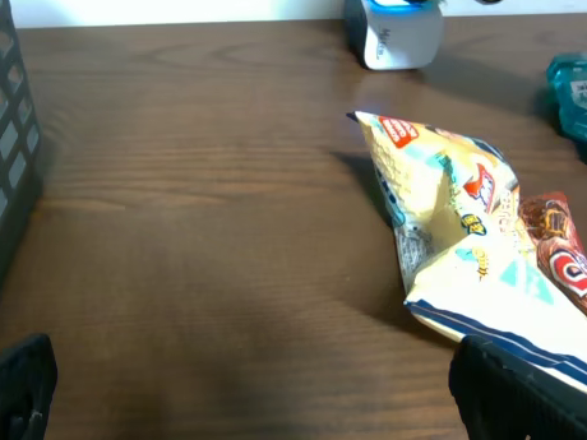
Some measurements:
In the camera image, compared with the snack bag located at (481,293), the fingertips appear lower.
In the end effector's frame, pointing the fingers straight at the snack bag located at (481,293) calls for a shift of 10.3 centimetres right and 4.1 centimetres down.
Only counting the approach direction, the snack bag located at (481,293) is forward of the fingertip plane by 7.7 centimetres.
